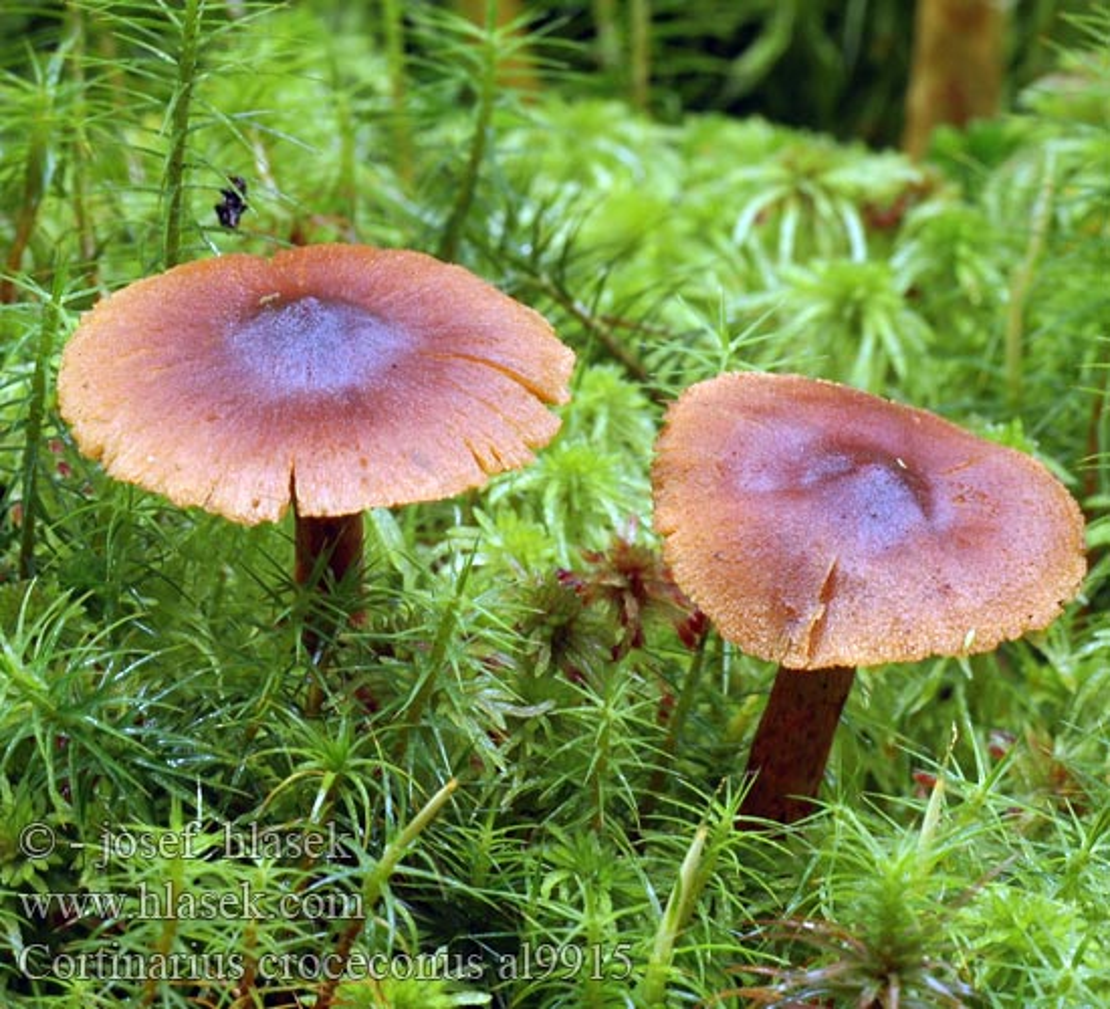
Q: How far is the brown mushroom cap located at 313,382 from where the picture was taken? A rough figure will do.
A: ~15 centimetres
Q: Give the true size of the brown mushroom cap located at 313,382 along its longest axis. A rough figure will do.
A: ~4 centimetres
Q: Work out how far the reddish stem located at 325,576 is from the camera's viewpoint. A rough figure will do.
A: ~16 centimetres
